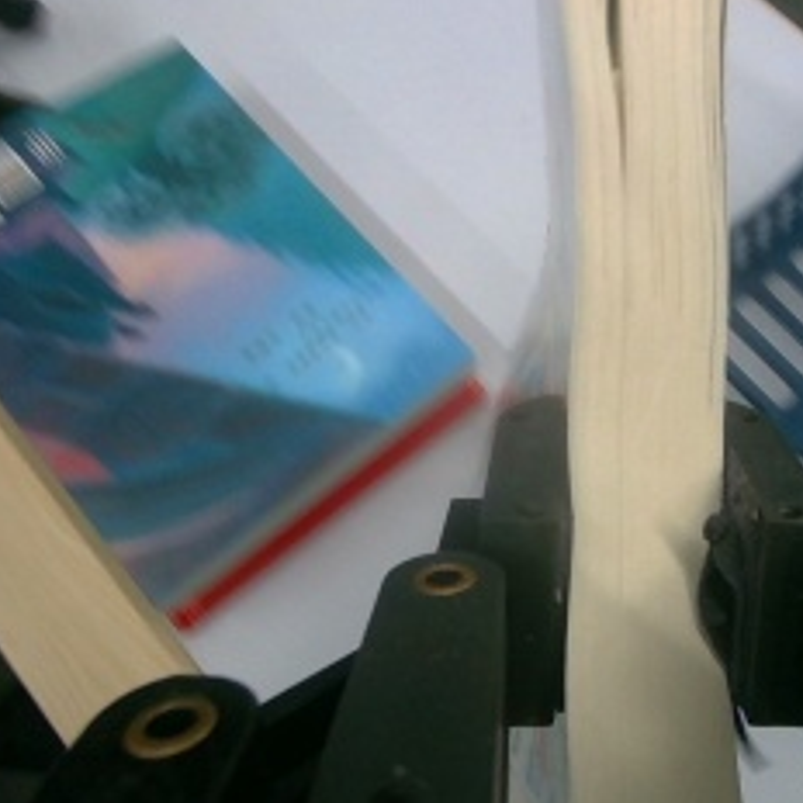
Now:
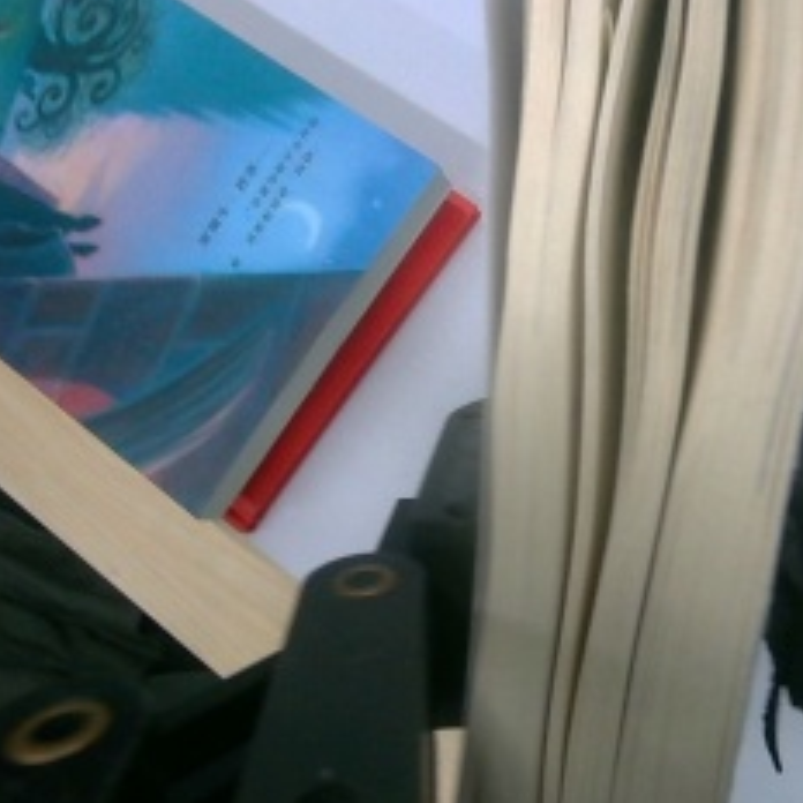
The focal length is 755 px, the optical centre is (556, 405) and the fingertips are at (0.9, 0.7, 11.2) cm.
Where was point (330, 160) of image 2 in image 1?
[383, 323]
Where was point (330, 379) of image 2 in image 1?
[323, 507]
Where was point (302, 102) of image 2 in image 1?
[372, 270]
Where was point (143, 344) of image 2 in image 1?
[155, 430]
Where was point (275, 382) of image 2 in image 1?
[273, 497]
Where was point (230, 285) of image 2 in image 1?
[260, 402]
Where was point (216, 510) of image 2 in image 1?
[171, 602]
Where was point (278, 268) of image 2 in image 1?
[312, 399]
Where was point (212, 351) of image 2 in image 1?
[223, 454]
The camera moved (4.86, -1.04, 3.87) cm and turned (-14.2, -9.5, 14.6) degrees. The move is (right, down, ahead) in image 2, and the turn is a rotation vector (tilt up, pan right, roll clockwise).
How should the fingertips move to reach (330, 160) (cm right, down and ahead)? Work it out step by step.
Match in image 1: (383, 323)
Lens distortion: small
Corrected for the turn = (383, 323) rotated by (14.2, 9.5, -14.6) degrees = (465, 164)
Disparity in x = 465 - 330 = 135 px
Pixels from centre = 465 - 556 = -91 px
Depth = (focal length * move right - pixels from centre * move ahead) / disparity = (755 * 4.86 - (-91) * 3.87) / 135 = (3669.3 - (-352.17)) / 135 = 4021.47 / 135 = 29.8 cm
Right of the camera = (x - centre x) * depth / focal length = (330 - 556) * 29.8 / 755 = -8.9 cm
Down from the camera = (y - centre y) * depth / focal length = (160 - 405) * 29.8 / 755 = -9.7 cm
Offset = (right, down, depth) - fingertips = (-8.9, -9.7, 29.8) - (0.9, 0.7, 11.2) = (-9.8, -10.4, 18.6) cm
Between the fingers? no
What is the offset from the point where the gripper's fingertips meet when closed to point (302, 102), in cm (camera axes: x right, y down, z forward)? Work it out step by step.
Match in image 1: (372, 270)
Lens distortion: small
Corrected for the turn = (372, 270) rotated by (14.2, 9.5, -14.6) degrees = (438, 112)
Disparity in x = 438 - 302 = 136 px
Pixels from centre = 438 - 556 = -118 px
Depth = (focal length * move right - pixels from centre * move ahead) / disparity = (755 * 4.86 - (-118) * 3.87) / 136 = (3669.3 - (-456.66)) / 136 = 4125.96 / 136 = 30.3 cm
Right of the camera = (x - centre x) * depth / focal length = (302 - 556) * 30.3 / 755 = -10.2 cm
Down from the camera = (y - centre y) * depth / focal length = (102 - 405) * 30.3 / 755 = -12.2 cm
Offset = (right, down, depth) - fingertips = (-10.2, -12.2, 30.3) - (0.9, 0.7, 11.2) = (-11.1, -12.9, 19.1) cm
Between the fingers? no
